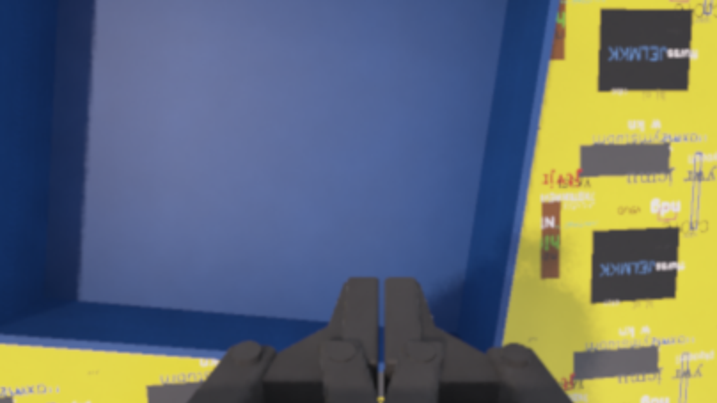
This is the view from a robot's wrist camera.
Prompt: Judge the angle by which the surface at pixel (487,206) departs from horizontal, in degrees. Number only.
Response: 90

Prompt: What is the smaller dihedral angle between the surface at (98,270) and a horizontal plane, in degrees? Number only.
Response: 0

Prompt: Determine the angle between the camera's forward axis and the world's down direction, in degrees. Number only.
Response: 7

